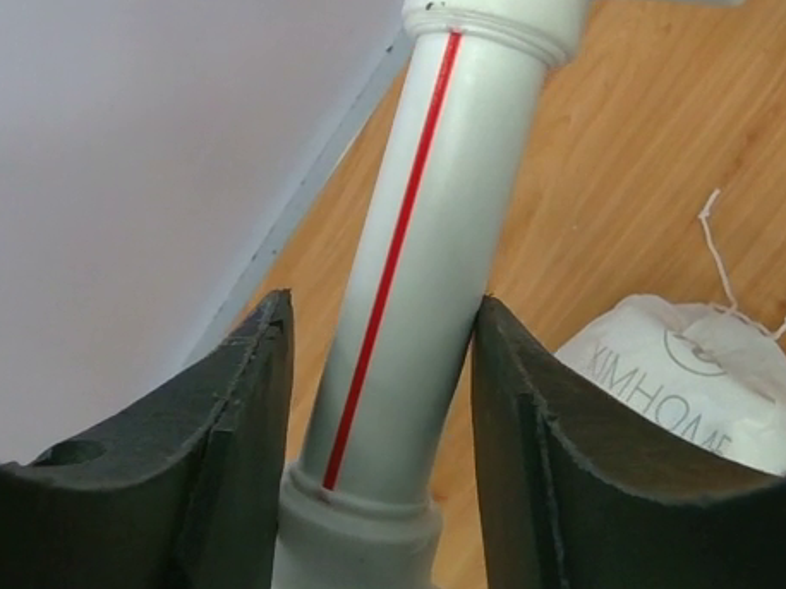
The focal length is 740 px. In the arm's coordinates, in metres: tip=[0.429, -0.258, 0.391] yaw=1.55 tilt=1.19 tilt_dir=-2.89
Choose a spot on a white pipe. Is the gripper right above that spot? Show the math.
White pipe: at (472, 85)
Where the gripper would land: (385, 308)
Offset right in the picture ~ 0.029 m
Offset up in the picture ~ 0.035 m
Picture right, in the arm's axes = (cos(yaw), sin(yaw)) = (cos(1.55), sin(1.55)) = (0.021, 1.000)
Picture up, in the arm's axes = (-sin(yaw), cos(yaw)) = (-1.000, 0.021)
Move = offset right * picture right + offset up * picture up = 0.029 * (0.021, 1.000) + 0.035 * (-1.000, 0.021) = (-0.034, 0.030) m
New position = tip + move = (0.429, -0.258) + (-0.034, 0.030) = (0.395, -0.228) m
Length of the move = sqrt((-0.034)**2 + 0.030**2) = 0.045 m
Lined up (within 0.02 m)? 0.045 >= 0.02, so no
